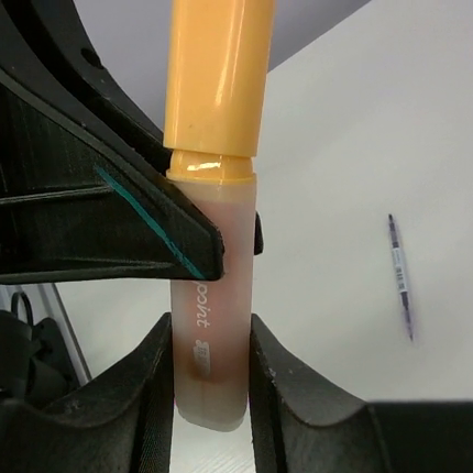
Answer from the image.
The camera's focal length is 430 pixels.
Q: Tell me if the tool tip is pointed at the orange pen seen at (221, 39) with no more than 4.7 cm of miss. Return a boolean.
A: false
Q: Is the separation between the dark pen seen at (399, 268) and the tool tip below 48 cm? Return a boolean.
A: true
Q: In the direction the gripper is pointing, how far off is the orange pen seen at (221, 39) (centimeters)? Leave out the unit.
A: 1.6
